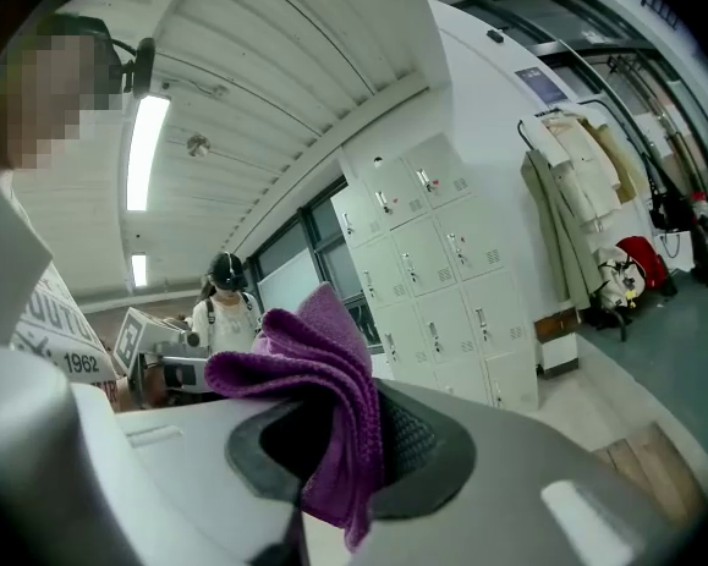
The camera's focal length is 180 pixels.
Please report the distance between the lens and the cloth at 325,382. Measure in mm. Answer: 71 mm
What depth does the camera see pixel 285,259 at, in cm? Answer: 299.3 cm
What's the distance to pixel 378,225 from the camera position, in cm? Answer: 119.4 cm
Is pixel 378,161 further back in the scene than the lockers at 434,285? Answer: Yes
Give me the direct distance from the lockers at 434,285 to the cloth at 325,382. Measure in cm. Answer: 109.1 cm
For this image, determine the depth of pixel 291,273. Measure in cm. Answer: 288.8 cm
